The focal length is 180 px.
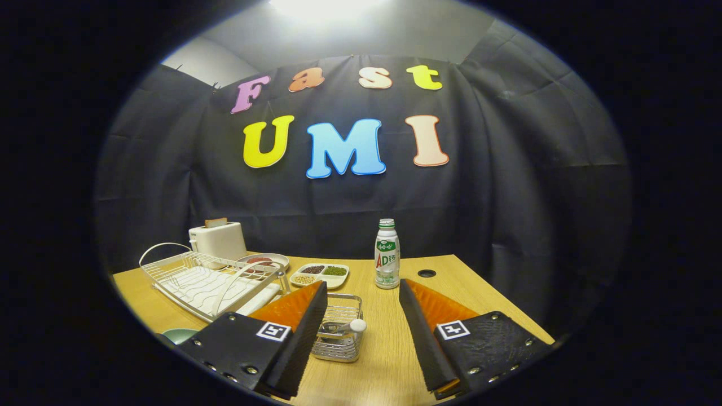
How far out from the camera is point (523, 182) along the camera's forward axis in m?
0.54

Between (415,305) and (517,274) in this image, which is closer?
(415,305)

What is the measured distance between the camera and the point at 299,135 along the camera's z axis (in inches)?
30.04

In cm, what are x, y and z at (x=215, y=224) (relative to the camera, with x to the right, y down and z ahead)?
(-55.1, 5.7, 50.4)

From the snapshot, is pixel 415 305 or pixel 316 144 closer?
pixel 415 305

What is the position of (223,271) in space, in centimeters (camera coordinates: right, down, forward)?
(-48.0, 23.5, 44.8)

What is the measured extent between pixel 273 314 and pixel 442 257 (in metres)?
0.65

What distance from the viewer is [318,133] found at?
761mm

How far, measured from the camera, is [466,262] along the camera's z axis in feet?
2.44

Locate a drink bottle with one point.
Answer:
(387,255)

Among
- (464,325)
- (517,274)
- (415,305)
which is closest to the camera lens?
(464,325)

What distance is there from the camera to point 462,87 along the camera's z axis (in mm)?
703

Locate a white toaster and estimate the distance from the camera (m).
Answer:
(219, 239), 0.467 m

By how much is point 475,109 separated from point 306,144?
881 mm

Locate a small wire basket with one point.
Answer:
(338,348)

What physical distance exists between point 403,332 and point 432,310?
226 millimetres

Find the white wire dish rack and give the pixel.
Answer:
[197, 279]

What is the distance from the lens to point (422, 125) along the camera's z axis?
74.7 centimetres

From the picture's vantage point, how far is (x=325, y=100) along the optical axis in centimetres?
75.6

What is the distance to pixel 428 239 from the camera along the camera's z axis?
0.75 meters

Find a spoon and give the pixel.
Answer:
(345, 326)

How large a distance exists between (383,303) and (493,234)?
63.9 centimetres

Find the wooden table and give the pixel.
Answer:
(389, 361)
